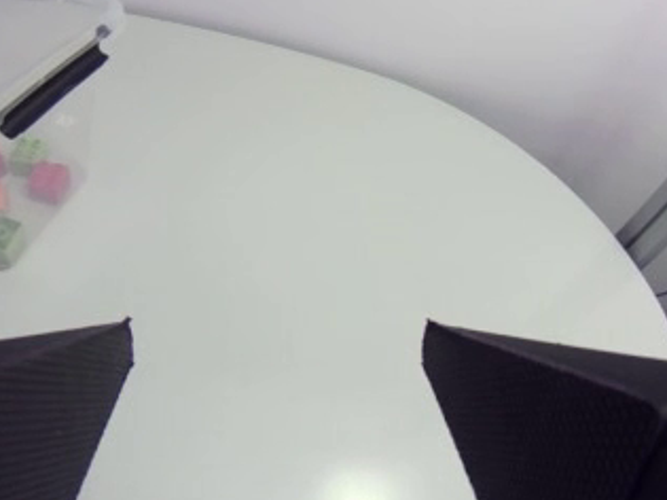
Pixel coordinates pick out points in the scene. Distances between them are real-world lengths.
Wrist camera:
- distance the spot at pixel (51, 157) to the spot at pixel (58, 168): 18 millimeters
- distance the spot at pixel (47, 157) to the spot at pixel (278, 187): 229 millimeters
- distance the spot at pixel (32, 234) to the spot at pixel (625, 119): 882 millimeters
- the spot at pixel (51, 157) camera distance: 326 millimeters
